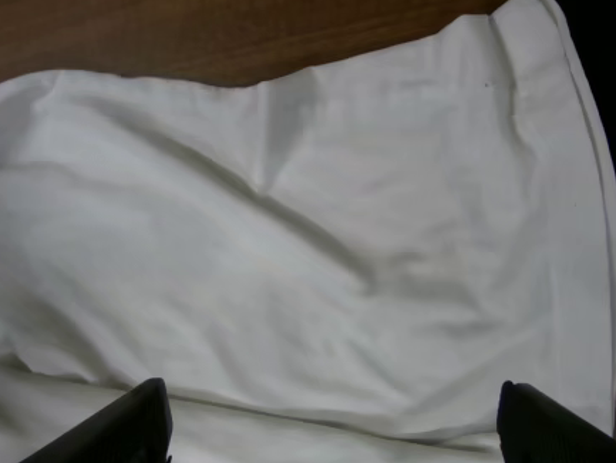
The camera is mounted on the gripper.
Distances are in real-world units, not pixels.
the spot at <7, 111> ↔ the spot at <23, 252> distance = 99 mm
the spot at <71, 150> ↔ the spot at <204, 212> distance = 109 mm
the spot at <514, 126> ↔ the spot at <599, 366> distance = 125 mm
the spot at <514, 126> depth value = 223 mm
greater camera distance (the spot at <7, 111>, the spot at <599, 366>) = The spot at <7, 111>
